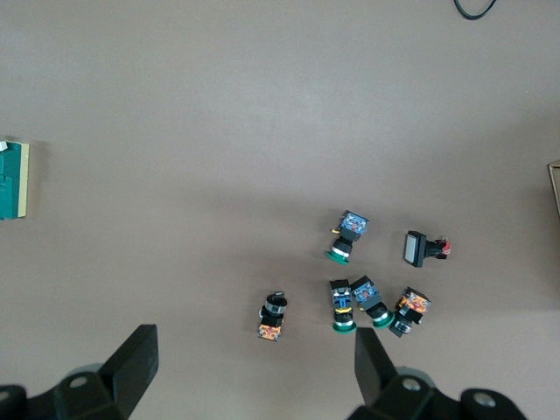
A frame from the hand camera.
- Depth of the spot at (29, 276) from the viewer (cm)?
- 56.5 centimeters
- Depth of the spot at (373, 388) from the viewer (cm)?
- 12.0 centimeters
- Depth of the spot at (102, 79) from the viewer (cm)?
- 50.8 centimeters
